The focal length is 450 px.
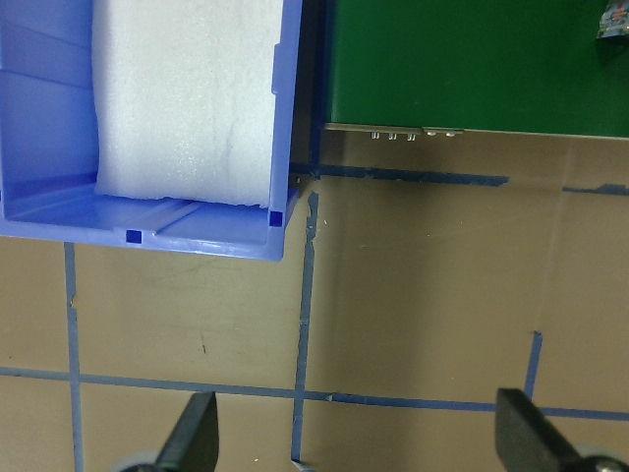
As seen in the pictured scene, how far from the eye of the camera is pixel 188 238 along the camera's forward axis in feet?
1.013

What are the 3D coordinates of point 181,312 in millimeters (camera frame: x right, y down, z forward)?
(-141, 79, 466)

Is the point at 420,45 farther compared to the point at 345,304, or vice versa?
the point at 345,304

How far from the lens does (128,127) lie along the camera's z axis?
1.292ft

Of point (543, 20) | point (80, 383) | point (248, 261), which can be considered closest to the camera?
point (543, 20)

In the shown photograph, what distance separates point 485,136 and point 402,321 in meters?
0.197

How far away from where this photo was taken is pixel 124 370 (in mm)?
482

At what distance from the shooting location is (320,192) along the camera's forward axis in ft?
1.432

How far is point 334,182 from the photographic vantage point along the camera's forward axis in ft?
1.424

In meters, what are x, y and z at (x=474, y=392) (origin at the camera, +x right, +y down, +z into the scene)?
(0.164, 0.166, 0.480)

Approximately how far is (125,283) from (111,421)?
0.528 feet

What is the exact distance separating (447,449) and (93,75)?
0.509m

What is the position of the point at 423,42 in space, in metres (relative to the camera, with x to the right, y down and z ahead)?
(0.078, -0.144, 0.340)

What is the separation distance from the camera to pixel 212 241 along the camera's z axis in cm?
30.9

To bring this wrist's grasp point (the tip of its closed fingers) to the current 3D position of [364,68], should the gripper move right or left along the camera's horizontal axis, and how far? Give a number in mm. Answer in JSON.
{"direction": "right", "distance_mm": 22}

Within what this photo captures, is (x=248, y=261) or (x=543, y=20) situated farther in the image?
(x=248, y=261)

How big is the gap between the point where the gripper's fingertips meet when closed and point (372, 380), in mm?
334

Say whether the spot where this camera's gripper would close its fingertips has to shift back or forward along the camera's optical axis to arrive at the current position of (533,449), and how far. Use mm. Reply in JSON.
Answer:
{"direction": "back", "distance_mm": 42}

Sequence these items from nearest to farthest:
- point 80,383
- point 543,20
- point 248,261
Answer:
point 543,20 → point 248,261 → point 80,383

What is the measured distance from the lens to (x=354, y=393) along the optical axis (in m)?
0.482

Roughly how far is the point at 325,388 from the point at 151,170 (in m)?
0.280

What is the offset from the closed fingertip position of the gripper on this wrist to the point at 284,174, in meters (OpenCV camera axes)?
(-0.035, -0.099, 0.141)

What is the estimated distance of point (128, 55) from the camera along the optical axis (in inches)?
15.03

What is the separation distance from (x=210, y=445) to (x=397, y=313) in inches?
13.52

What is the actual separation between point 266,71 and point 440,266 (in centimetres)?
24.6

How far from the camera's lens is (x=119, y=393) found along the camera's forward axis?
48.8cm

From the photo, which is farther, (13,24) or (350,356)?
(350,356)
